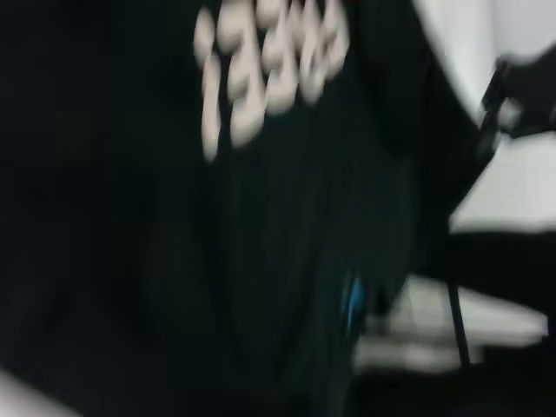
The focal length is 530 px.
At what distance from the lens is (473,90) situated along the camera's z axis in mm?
659

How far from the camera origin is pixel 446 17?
0.565 m

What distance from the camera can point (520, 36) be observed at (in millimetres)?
796

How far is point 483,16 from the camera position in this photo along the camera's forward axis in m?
0.712
